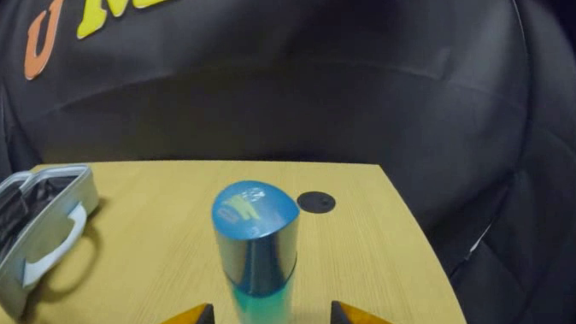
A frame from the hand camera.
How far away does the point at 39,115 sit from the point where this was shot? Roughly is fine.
approximately 21 inches

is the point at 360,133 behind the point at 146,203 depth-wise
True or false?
true

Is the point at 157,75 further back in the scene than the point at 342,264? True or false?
true

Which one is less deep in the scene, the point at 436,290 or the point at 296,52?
the point at 436,290

